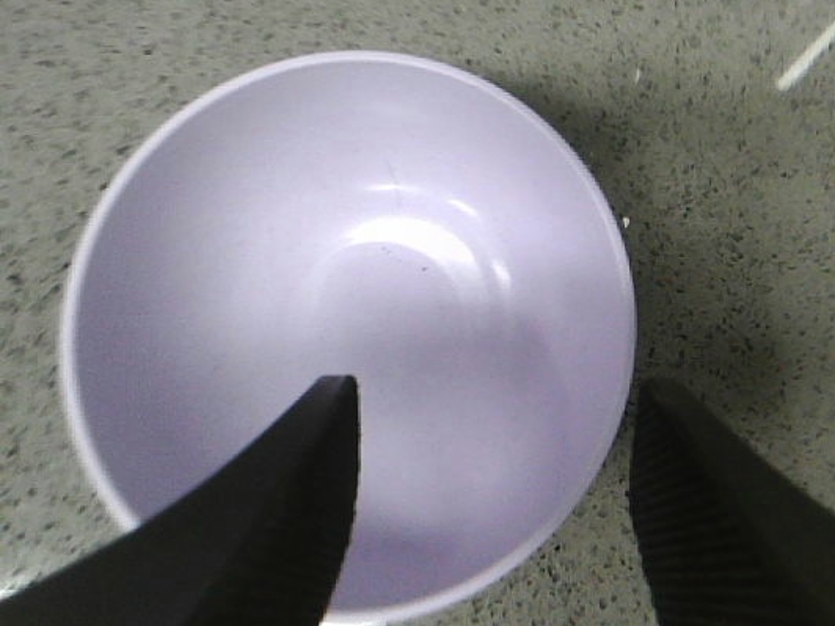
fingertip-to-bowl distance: 5.0 in
